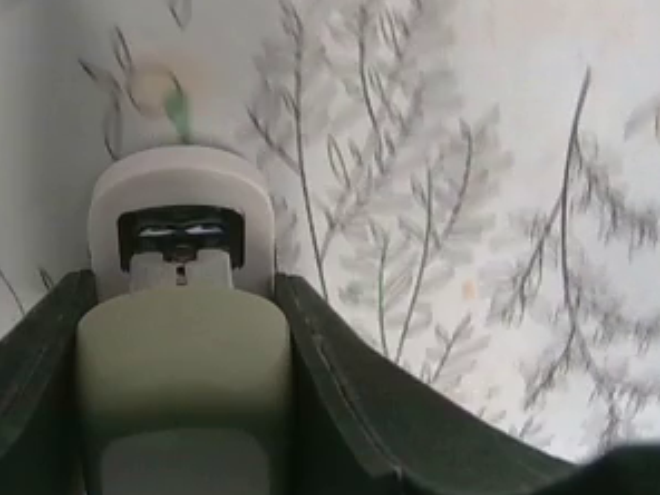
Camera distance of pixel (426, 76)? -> ~139mm.
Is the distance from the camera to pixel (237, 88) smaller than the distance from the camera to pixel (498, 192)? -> Yes.
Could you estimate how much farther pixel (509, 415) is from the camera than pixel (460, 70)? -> ~55mm.
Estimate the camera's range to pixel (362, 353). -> ~108mm.
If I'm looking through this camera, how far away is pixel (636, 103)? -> ~150mm.
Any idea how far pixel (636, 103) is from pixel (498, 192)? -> ~26mm.
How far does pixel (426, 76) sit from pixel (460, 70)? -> ~5mm.
